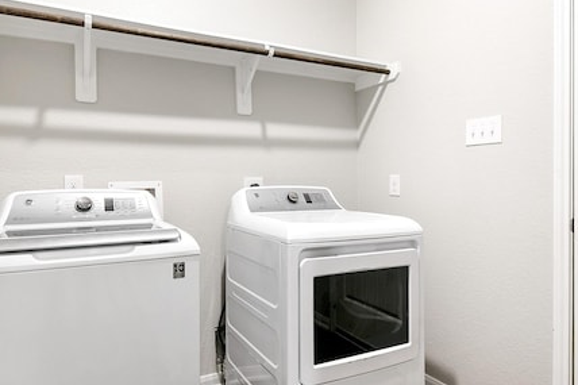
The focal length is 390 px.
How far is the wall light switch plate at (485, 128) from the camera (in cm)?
173.1
